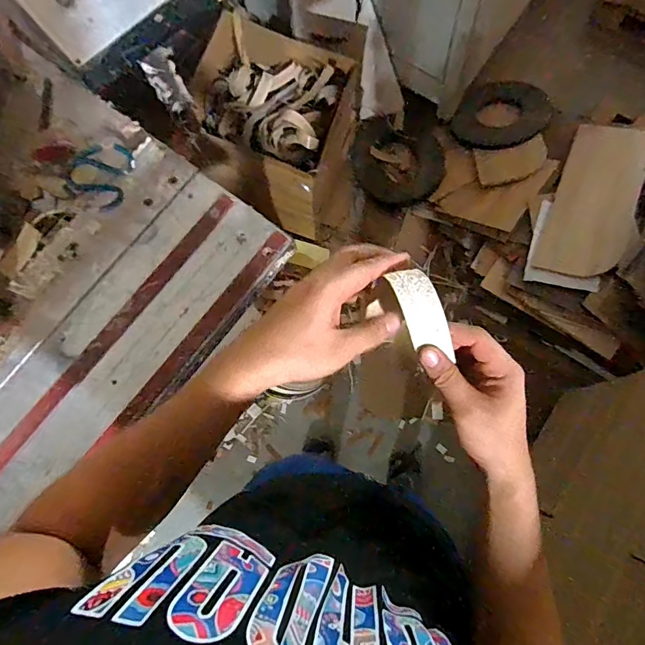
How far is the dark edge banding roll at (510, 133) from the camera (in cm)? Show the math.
Endpoints: (450, 120), (554, 113)
True span ≈ 36.1 cm
Apparent span = sqrt((554 - 450)^2 + (120 - 113)^2) = 104 px
Focal length ≈ 430 px
Distance from the camera = focal length * true span / apparent span = 430 * 36.1 / 104 = 149.3 cm
